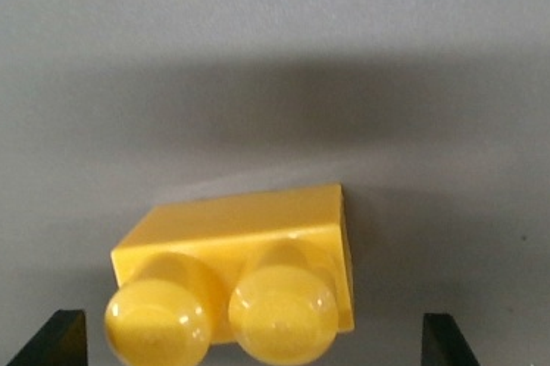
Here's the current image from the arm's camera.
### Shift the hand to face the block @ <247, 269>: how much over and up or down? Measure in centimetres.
left by 0 cm and up by 2 cm

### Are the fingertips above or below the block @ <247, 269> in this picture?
below

